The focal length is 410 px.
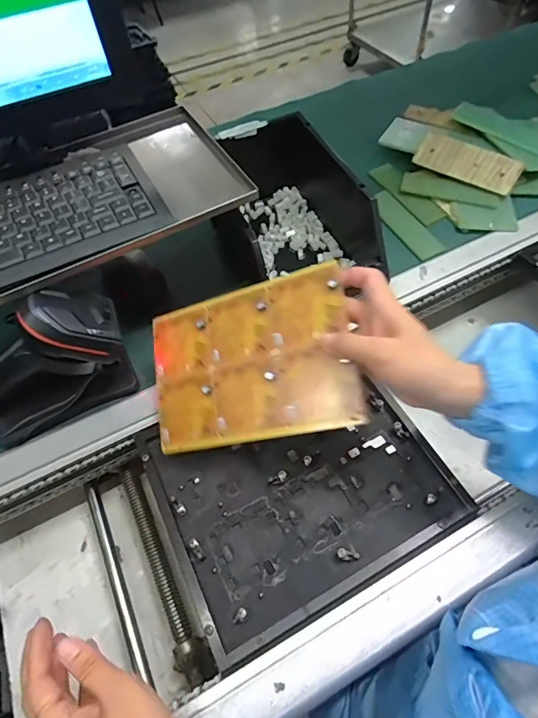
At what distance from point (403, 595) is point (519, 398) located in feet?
0.65

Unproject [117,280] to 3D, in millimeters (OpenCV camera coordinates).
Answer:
(-205, -106, 561)

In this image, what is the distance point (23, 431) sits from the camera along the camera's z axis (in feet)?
1.46

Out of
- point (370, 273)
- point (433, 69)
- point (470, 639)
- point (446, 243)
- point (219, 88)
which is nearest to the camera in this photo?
point (470, 639)

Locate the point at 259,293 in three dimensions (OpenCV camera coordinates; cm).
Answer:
(-0.9, -6.3, 39.5)

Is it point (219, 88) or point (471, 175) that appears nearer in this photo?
point (471, 175)

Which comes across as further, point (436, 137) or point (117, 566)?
point (436, 137)

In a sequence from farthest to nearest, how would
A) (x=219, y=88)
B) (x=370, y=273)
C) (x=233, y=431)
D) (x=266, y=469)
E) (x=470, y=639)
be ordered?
(x=219, y=88) → (x=266, y=469) → (x=233, y=431) → (x=370, y=273) → (x=470, y=639)

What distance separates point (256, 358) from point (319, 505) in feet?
0.52

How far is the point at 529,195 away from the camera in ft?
1.97

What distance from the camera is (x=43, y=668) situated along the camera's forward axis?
298mm

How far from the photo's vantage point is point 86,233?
0.39 meters

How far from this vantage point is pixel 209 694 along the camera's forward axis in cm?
33.1

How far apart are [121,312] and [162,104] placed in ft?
4.38

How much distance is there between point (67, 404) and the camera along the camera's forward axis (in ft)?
1.50

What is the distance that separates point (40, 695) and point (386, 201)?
0.66 metres

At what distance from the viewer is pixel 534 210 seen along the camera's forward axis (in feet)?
1.94

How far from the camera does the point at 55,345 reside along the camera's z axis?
37.2 centimetres

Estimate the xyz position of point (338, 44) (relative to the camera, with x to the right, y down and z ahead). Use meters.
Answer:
(0.347, -1.566, 2.056)

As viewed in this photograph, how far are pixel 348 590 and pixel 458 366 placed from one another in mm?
217

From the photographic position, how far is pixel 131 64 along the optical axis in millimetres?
1422

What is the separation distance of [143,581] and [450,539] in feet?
1.11

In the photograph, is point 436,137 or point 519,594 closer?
point 519,594
